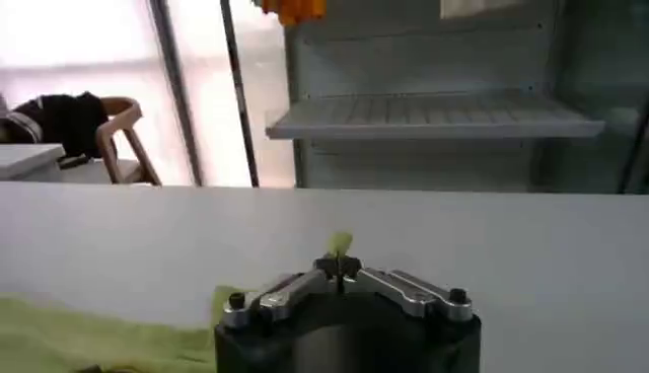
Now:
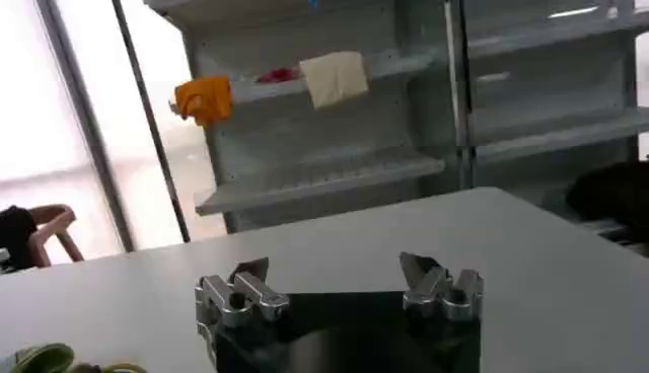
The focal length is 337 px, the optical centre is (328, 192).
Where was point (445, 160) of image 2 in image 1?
[607, 119]
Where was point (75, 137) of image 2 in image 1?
[145, 23]
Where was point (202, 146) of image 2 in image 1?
[279, 52]
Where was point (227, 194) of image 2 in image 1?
[301, 117]
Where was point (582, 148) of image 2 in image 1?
out of view
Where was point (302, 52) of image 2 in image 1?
out of view
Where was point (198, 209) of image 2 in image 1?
[267, 130]
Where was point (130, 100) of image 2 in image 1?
out of view
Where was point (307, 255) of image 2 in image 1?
[462, 279]
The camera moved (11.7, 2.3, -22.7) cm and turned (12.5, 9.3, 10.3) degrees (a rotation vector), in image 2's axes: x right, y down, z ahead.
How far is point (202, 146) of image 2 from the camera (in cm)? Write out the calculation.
Same point in image 1: (279, 52)
Lens distortion: small
Corrected for the turn = (279, 52) rotated by (-12.5, -9.3, -10.3) degrees = (208, 143)
Shift in x = 208 - 202 = 6 px, too small to triangulate
Depth ~ 173.6 cm
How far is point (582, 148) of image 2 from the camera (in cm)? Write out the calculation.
Same point in image 1: out of view, so can't triangulate
Depth ~ 152.5 cm
